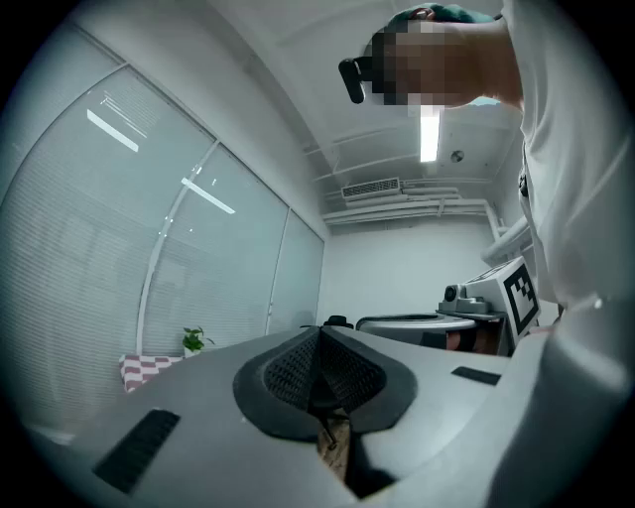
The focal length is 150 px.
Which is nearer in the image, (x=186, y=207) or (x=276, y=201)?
(x=186, y=207)

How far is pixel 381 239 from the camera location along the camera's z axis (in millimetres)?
2560

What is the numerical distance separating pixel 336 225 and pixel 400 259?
4.561 ft

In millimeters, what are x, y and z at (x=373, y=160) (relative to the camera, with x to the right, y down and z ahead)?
(907, -1523, 2123)

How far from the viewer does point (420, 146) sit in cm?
120.3

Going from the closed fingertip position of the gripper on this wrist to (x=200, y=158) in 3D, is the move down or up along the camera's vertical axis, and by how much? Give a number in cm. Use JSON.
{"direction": "up", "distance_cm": 77.4}

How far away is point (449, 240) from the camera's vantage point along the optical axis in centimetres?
207.6

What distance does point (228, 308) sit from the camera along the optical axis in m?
1.072

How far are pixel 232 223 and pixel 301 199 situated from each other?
1.165 m

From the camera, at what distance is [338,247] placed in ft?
9.172

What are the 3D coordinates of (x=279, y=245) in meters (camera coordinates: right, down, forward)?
(-0.442, -0.087, 1.667)

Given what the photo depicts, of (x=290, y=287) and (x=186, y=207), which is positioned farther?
(x=290, y=287)

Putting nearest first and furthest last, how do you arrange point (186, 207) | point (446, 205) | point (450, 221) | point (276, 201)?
1. point (186, 207)
2. point (276, 201)
3. point (446, 205)
4. point (450, 221)

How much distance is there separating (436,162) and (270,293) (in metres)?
2.854

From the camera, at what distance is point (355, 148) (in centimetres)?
199.6

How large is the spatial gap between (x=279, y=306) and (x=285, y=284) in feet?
0.870

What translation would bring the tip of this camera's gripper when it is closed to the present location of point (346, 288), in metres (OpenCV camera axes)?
(0.478, 0.541, 2.345)

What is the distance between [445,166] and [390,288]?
2225 millimetres

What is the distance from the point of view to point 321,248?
267.4 cm

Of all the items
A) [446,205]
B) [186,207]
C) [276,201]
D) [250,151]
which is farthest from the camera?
[446,205]

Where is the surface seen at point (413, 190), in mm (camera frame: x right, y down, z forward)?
(1529, -1002, 2055)

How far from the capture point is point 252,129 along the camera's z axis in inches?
48.78

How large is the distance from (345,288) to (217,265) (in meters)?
1.967

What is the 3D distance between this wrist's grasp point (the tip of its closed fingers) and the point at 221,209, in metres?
1.290

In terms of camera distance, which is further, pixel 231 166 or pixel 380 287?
pixel 380 287

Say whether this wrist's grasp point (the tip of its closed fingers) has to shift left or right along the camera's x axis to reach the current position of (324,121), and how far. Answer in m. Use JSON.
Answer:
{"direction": "right", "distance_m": 0.087}

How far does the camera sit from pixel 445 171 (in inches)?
72.41
